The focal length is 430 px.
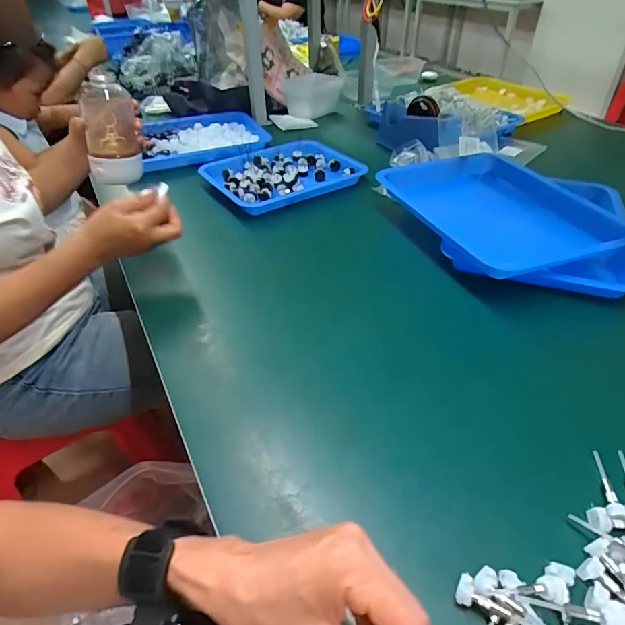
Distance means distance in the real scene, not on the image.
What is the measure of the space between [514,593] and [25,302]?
1.907ft

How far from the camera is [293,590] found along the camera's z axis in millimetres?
221

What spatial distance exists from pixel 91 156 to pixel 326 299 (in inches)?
17.09

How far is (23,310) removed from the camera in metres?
0.533

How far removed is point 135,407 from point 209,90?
815 millimetres

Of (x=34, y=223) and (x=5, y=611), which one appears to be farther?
(x=34, y=223)

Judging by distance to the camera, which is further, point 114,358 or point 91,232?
point 114,358

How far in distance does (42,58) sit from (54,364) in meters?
0.677

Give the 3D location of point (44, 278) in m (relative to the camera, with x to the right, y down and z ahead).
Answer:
(-0.332, -0.042, 0.534)

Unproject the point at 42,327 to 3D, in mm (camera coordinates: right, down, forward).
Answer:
(-416, 23, 667)

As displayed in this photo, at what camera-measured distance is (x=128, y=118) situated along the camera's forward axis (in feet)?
2.191

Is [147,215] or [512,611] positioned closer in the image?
[512,611]

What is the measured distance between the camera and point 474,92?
1320 millimetres

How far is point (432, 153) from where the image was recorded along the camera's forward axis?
82.8 centimetres

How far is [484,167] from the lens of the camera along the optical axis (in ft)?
2.655

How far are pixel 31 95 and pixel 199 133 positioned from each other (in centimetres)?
34.0

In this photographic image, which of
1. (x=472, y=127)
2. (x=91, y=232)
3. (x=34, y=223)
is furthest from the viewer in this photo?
(x=472, y=127)

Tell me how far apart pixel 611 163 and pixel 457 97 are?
0.430 metres

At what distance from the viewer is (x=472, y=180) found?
0.802 meters

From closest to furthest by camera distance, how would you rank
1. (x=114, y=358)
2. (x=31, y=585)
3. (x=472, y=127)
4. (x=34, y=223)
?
(x=31, y=585) → (x=34, y=223) → (x=114, y=358) → (x=472, y=127)

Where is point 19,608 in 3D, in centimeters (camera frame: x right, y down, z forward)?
(-19.4, 19.6, 28.6)

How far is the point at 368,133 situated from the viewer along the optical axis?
1.126m

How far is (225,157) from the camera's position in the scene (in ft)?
2.907
